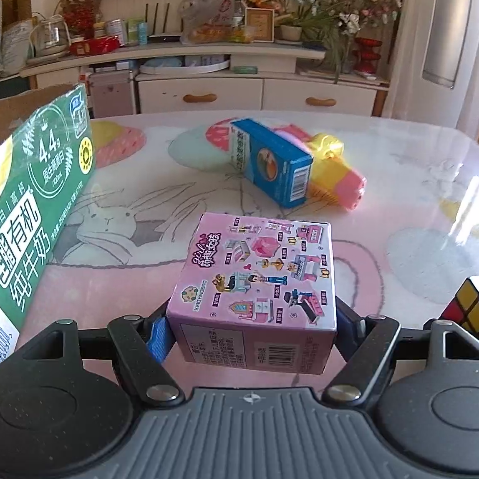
- Determine if the cardboard box @ 0,229 sits right or left of the pink toy box @ 252,301 in the picture.
1) right 2) left
- 2
- Say whether the cardboard box @ 0,229 appears up or down from the pink toy box @ 252,301 in the image.
1) up 2) down
- 1
- Is the pink toy box @ 252,301 less broad than 9 centimetres?
1) Yes 2) No
- 1
